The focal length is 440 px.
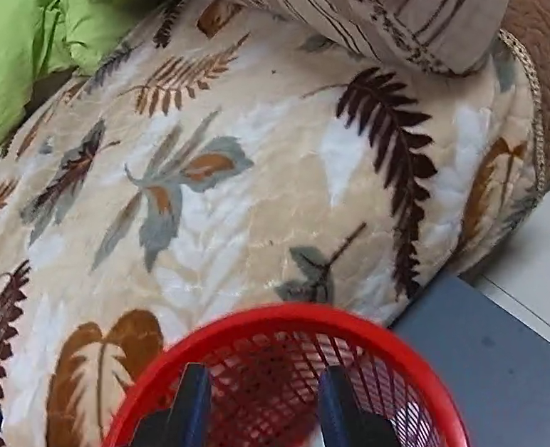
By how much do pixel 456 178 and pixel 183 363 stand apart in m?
0.237

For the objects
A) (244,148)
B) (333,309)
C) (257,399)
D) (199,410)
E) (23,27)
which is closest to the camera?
(199,410)

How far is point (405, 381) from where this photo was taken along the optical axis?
20.1 cm

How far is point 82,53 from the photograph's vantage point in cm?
62.6

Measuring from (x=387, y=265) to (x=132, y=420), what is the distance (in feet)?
0.677

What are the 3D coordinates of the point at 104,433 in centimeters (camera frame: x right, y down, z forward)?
(-11.6, 14.1, 25.7)

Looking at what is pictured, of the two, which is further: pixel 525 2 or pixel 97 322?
pixel 525 2

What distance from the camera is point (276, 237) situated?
29.4 cm

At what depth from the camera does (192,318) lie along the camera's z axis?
28.1cm

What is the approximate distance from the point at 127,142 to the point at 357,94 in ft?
0.828

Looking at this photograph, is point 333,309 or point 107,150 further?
point 107,150

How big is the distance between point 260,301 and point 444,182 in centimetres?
16.3

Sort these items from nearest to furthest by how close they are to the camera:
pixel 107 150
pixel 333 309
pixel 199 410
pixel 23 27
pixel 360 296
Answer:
pixel 199 410 < pixel 333 309 < pixel 360 296 < pixel 107 150 < pixel 23 27

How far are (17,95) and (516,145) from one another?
0.769m

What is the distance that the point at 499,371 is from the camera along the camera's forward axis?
327mm

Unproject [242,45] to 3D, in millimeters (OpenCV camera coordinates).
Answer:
(-37, -213, 493)

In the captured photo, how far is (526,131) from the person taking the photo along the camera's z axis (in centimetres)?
34.5

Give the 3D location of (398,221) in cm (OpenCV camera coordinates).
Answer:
(8.8, -0.2, 30.3)

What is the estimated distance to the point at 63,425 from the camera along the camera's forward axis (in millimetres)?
264

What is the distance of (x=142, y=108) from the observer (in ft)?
1.619

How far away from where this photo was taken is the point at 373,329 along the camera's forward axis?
0.694 feet

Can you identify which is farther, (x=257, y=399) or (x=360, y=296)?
(x=360, y=296)

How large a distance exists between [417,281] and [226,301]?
0.170 metres
